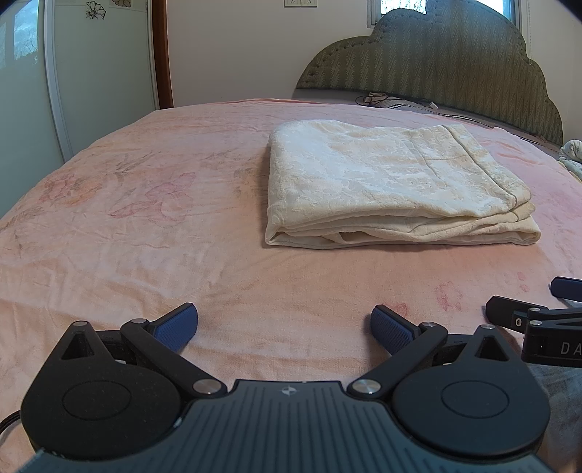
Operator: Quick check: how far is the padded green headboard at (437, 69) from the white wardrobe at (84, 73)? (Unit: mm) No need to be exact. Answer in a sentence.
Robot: The padded green headboard at (437, 69) and the white wardrobe at (84, 73) sit about 1822 millimeters from each other.
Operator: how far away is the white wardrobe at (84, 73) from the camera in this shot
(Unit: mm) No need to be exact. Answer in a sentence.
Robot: The white wardrobe at (84, 73) lies at roughly 682 millimeters from the camera.
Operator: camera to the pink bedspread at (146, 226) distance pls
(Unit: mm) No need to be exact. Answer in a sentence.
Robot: Looking through the camera, the pink bedspread at (146, 226) is about 207 millimeters away.
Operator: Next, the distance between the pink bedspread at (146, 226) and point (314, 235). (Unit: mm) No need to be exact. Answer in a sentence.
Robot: The 3D distance between the pink bedspread at (146, 226) and point (314, 235) comes to 140 millimeters.
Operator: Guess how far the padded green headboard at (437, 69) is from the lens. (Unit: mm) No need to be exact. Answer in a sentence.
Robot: Measured from the camera, the padded green headboard at (437, 69) is 1205 millimeters away.
